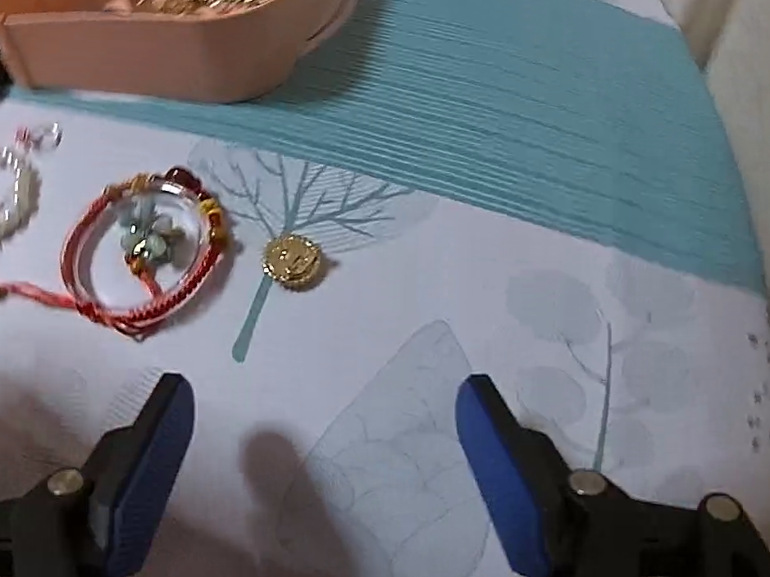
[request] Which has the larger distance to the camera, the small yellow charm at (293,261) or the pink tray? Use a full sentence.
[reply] Of the pair the small yellow charm at (293,261) and the pink tray, the one farther out is the pink tray.
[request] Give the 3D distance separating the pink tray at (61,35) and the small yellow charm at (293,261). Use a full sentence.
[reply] distance from the pink tray at (61,35) to the small yellow charm at (293,261) is roughly 15.9 centimeters
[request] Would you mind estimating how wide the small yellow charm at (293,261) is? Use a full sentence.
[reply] A grasp on the small yellow charm at (293,261) requires a jaw opening of about 2.1 centimeters.
